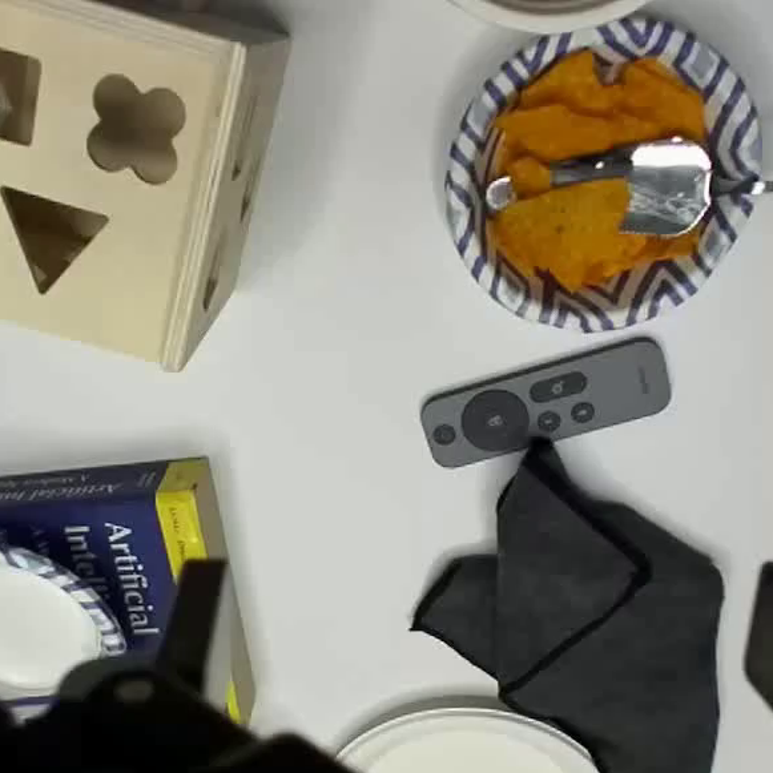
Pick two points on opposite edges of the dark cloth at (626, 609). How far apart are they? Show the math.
Physical span ≈ 14.7 cm
Edges: (547, 720), (677, 539)
Span in pixels = √((677 - 547)² + (720 - 539)²) = 223 px
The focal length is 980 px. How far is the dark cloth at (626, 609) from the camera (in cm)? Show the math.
Depth = focal length × physical span / span in pixels = 980 × 14.7 / 223 = 64.6 cm
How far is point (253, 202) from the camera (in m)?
0.528
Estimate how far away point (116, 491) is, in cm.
58.7
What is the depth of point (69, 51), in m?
0.394
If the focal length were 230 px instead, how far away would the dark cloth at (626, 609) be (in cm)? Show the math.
Depth = focal length × physical span / span in pixels = 230 × 14.7 / 223 = 15.2 cm
